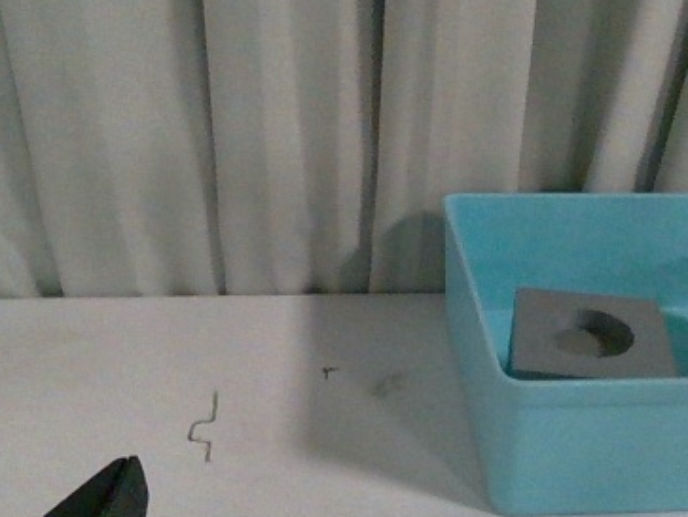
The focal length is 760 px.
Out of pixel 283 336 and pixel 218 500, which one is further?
pixel 283 336

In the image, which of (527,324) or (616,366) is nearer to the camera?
(616,366)

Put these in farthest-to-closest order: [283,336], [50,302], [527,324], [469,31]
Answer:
1. [50,302]
2. [283,336]
3. [469,31]
4. [527,324]

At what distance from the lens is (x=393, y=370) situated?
0.545m

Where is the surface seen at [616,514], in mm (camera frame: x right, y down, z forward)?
(157, 147, 421)

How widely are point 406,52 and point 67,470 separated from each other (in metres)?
0.346

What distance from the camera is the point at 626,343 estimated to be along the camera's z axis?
44.0 cm

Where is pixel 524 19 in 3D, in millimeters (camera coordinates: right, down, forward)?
(122, -161, 517)

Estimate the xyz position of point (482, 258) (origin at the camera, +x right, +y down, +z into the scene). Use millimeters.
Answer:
(108, 0, 591)

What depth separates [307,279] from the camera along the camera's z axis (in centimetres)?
63.6

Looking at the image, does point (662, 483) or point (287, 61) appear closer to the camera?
point (662, 483)

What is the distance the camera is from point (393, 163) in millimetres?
565

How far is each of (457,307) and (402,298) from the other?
12.3 centimetres

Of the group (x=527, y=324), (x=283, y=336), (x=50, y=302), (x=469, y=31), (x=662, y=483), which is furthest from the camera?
(x=50, y=302)

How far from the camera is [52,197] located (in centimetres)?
57.5

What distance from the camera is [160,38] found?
20.49 inches

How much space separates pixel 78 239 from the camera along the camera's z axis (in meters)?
0.599

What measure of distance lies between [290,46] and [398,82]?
0.253ft

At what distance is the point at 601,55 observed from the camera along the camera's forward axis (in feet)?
1.809

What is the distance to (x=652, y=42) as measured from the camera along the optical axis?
0.538 metres

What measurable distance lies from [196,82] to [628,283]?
1.207 ft

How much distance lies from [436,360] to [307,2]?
0.264 metres

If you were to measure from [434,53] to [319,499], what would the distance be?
0.299m
